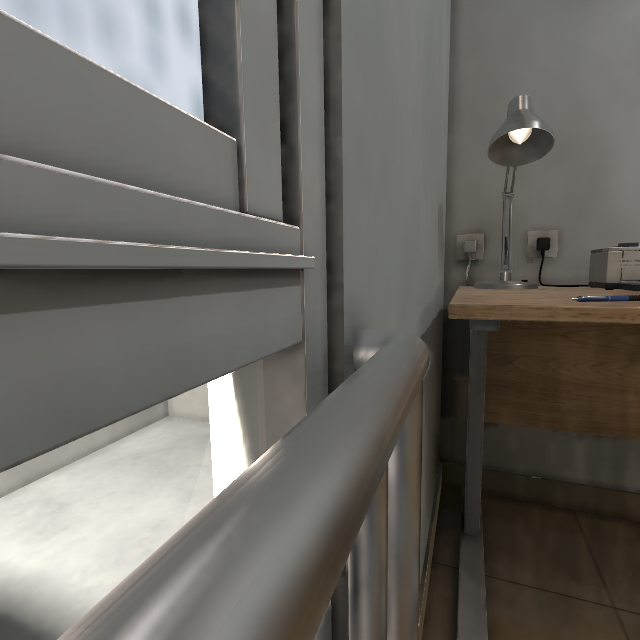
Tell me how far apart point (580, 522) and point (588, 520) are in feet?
0.106

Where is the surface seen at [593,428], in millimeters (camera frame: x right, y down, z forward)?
(758, 301, 1055)

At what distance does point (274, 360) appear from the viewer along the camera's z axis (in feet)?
0.801

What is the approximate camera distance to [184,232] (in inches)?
5.30

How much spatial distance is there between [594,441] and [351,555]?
4.485ft

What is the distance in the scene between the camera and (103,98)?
11.6 centimetres

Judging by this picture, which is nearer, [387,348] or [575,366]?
[387,348]

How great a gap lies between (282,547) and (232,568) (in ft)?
0.036

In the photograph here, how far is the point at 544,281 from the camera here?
1.203 m

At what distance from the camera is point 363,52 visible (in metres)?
0.293

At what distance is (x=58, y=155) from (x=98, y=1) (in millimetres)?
72

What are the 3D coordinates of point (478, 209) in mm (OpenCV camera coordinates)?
(518, -361, 1246)

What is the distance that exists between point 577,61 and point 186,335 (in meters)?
1.461

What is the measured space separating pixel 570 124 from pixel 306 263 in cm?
130.4

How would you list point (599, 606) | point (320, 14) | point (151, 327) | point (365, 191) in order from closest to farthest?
point (151, 327) < point (320, 14) < point (365, 191) < point (599, 606)

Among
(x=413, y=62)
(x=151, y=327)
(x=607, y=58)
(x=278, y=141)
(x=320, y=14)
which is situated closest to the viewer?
(x=151, y=327)

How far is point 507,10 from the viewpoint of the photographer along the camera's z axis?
1.150 m

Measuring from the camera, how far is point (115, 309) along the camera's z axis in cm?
10.9

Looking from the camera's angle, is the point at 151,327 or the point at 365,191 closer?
the point at 151,327

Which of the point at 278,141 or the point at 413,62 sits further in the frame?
the point at 413,62

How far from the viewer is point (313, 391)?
0.823 feet

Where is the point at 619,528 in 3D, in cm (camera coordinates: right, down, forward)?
(90.8, 63.2, 115.4)

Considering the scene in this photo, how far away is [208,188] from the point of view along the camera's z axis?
163 millimetres
